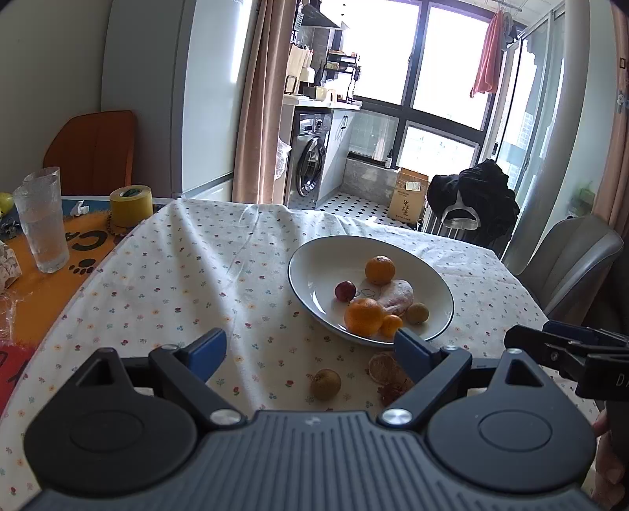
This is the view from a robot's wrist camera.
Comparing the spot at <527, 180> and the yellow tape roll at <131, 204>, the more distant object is the spot at <527, 180>.
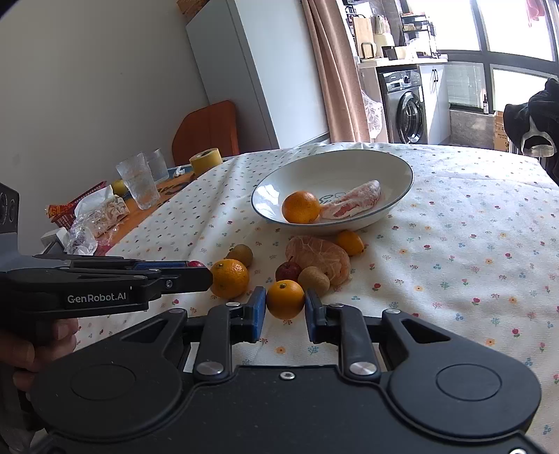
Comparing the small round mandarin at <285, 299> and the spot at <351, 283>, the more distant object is the spot at <351, 283>.
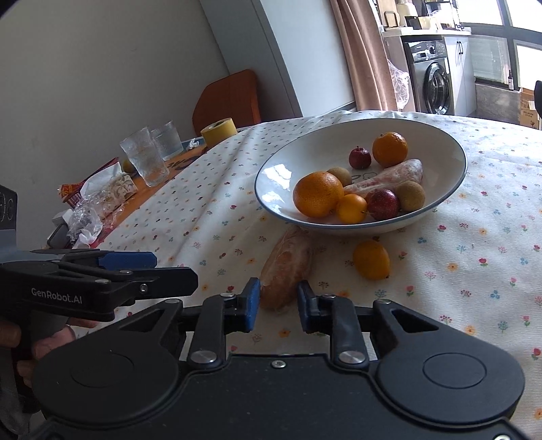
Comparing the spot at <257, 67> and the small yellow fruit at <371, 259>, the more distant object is the spot at <257, 67>.
